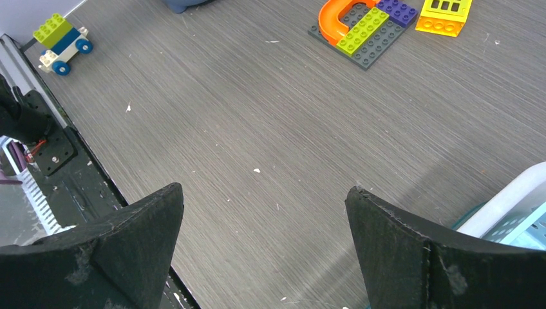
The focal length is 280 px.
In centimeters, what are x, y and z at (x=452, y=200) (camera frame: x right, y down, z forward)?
(24.5, 5.7, 37.1)

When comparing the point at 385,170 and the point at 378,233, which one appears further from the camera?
the point at 385,170

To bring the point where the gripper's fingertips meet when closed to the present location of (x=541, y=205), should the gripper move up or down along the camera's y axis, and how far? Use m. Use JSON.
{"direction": "down", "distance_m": 0.023}

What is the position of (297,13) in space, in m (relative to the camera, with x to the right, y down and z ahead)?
(0.052, -0.266, 0.511)

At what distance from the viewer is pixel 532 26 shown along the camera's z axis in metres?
0.422

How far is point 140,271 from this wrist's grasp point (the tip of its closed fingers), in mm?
70

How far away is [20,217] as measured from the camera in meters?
0.482

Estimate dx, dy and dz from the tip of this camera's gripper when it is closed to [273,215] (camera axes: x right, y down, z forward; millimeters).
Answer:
(9, 67, 258)

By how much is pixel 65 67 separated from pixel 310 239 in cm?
58.5

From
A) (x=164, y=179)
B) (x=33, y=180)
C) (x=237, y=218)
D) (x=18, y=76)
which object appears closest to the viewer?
(x=237, y=218)

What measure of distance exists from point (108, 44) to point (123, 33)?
3.9 centimetres

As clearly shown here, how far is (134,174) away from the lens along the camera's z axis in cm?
47.1

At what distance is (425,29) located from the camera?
0.449 metres

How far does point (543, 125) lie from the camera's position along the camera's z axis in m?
0.379

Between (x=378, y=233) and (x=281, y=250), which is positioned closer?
(x=378, y=233)

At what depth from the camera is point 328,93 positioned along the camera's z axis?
0.451 m

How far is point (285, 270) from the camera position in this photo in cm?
38.3

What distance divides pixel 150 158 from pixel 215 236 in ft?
0.589

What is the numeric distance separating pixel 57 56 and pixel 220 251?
0.509 metres

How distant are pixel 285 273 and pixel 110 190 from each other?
32.3 cm

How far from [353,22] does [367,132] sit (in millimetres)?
199

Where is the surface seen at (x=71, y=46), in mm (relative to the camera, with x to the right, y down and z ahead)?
(-401, -225, 557)

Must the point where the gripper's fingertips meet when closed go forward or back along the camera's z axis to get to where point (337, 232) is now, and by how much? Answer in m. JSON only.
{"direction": "forward", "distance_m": 0.236}

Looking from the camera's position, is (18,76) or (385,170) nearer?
(385,170)

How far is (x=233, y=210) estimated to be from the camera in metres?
0.422

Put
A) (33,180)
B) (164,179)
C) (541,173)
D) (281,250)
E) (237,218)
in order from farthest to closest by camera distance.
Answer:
(33,180) → (164,179) → (237,218) → (281,250) → (541,173)

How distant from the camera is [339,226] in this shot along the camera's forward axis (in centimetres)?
38.7
